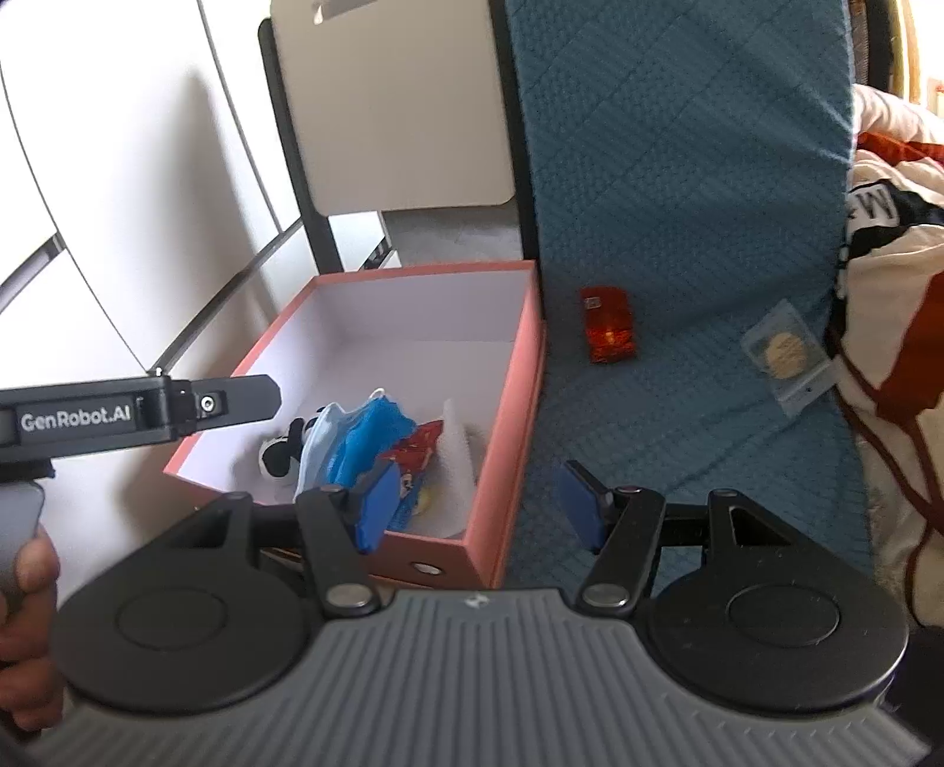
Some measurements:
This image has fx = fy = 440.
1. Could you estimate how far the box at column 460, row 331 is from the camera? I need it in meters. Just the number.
0.562
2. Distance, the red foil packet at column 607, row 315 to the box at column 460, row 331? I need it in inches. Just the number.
7.6
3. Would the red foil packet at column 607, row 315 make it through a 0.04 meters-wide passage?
no
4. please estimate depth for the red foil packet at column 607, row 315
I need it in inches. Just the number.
18.6
